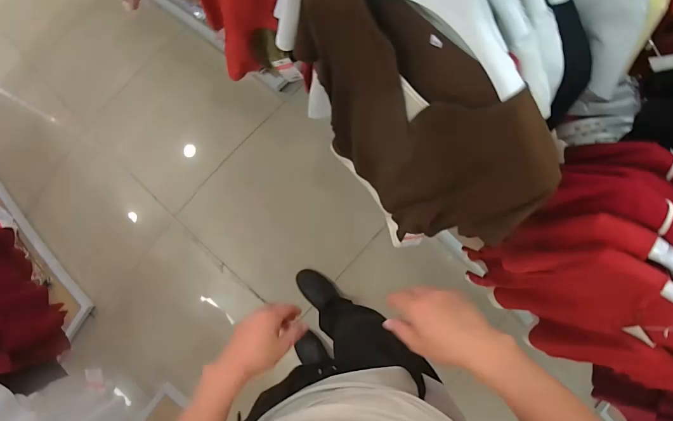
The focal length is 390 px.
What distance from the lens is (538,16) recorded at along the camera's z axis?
0.40 metres

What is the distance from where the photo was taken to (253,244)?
1454mm

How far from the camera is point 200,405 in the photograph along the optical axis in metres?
0.36

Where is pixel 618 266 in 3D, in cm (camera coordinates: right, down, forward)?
(37.3, 5.8, 41.6)

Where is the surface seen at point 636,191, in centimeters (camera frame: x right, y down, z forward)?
(35.8, -4.0, 36.9)

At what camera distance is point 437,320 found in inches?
15.72

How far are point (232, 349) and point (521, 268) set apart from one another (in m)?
0.47

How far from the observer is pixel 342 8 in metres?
0.45

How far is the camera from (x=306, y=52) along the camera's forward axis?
0.59m

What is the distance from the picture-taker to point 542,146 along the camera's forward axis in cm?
34.2

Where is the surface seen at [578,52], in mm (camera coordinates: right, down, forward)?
(318, -230, 425)

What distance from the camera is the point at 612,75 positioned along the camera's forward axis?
427mm

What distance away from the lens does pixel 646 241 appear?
372mm
